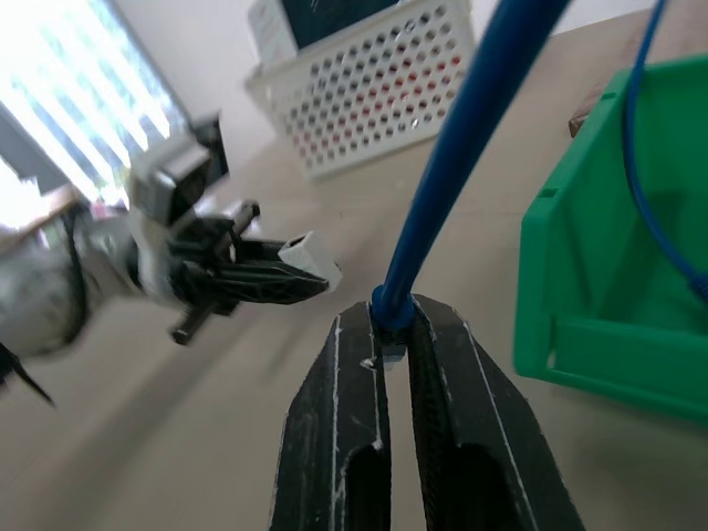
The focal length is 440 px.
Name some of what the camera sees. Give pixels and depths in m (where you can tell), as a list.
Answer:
- coupler (310, 257): 0.269 m
- cable (464, 144)

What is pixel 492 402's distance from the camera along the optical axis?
0.064m

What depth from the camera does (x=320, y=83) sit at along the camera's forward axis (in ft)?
1.533

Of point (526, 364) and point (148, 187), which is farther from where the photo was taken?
point (148, 187)

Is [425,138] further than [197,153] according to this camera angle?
Yes

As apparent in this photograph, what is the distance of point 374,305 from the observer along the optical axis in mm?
86

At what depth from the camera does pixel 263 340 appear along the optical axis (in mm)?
316

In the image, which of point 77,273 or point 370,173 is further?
point 370,173

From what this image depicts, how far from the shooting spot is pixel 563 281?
168mm

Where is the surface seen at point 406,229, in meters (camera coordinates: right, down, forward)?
(0.009, -0.006, 0.069)

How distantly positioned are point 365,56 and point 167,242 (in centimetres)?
28.5

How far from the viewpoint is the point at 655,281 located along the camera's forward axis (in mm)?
207

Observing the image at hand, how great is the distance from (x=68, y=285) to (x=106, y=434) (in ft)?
0.382

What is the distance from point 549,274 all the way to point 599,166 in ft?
0.217

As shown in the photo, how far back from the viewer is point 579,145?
183mm

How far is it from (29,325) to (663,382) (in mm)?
328

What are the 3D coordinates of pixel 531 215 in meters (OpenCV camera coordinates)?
(0.066, -0.019, 0.157)

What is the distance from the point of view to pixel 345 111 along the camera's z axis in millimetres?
481
